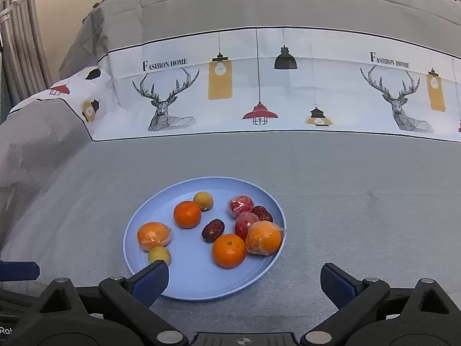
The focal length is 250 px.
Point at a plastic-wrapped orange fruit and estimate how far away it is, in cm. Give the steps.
Position in the image: (264, 235)
Opposite edges: (247, 234), (281, 241)
Size in pixels = √((281 - 247)² + (241 - 234)²) = 35 px
Physical size ≈ 3.7 cm
Distance = focal length · physical size / size in pixels = 250 · 3.7 / 35 = 26.4 cm
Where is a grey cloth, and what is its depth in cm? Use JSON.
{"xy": [158, 8], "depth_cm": 52.3}
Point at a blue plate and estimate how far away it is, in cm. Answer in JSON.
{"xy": [197, 278], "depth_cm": 27.2}
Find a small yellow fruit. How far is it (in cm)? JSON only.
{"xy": [158, 253], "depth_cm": 27.4}
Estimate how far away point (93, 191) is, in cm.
41.6
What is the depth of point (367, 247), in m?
0.284
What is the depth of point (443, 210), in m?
0.312
